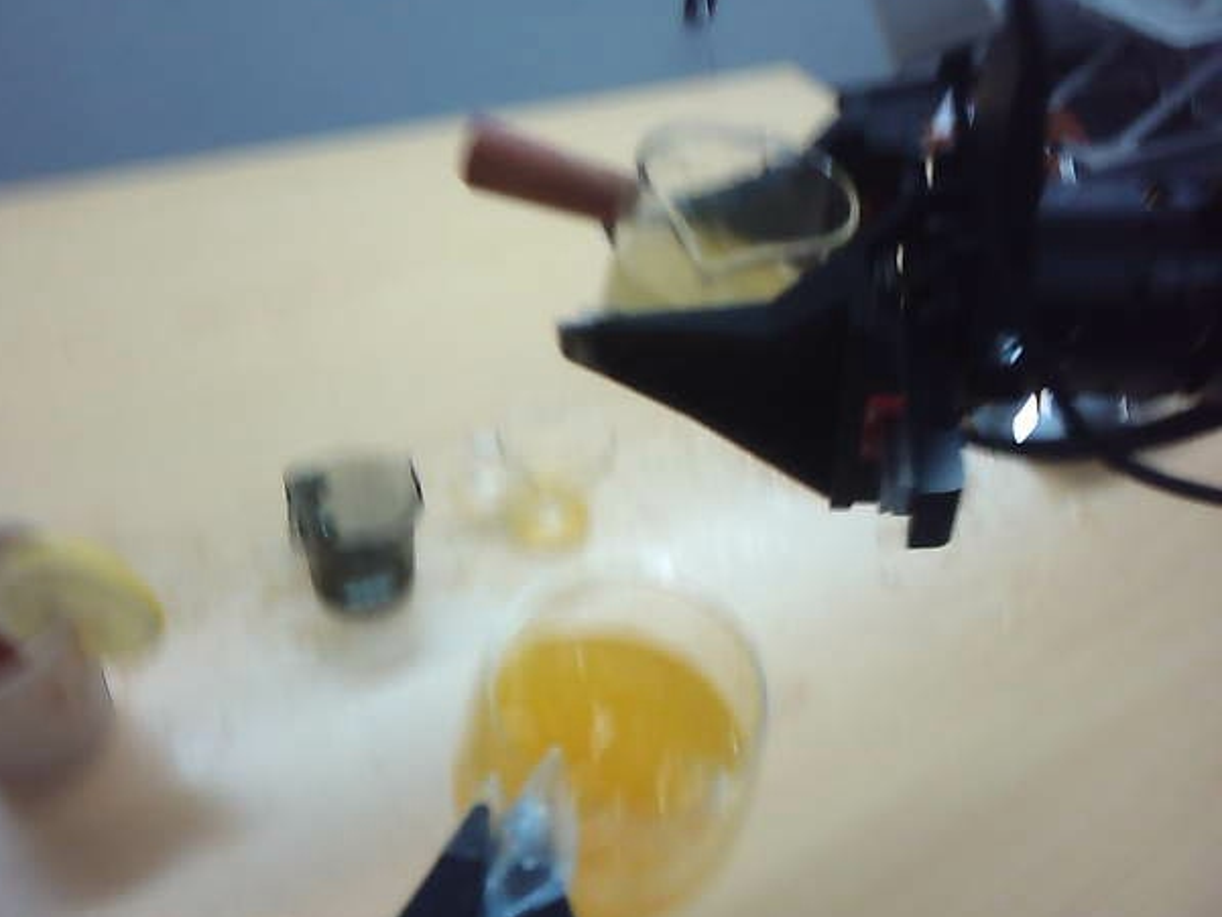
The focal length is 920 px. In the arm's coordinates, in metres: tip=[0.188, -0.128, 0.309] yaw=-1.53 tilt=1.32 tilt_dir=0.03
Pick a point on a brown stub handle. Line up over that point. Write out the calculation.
Brown stub handle: pixel (511, 165)
Going straight down, the gripper lands: below the image
Offset right in the image ≈ -0.013 m
Offset up in the image ≈ 0.197 m
Image right, in the arm's axes = (cos(yaw), sin(yaw)) = (cos(-1.53), sin(-1.53)) = (0.041, -0.999)
Image up, in the arm's axes = (-sin(yaw), cos(yaw)) = (0.999, 0.041)
Move = offset right × image right + offset up × image up = -0.013 × (0.041, -0.999) + 0.197 × (0.999, 0.041) = (0.196, 0.021) m
New position = tip + move = (0.188, -0.128) + (0.196, 0.021) = (0.384, -0.107) m
Length of the move = √(0.196² + 0.021²) = 0.197 m
Lined up already (within 0.02 m)? 0.197 ≥ 0.02, so no
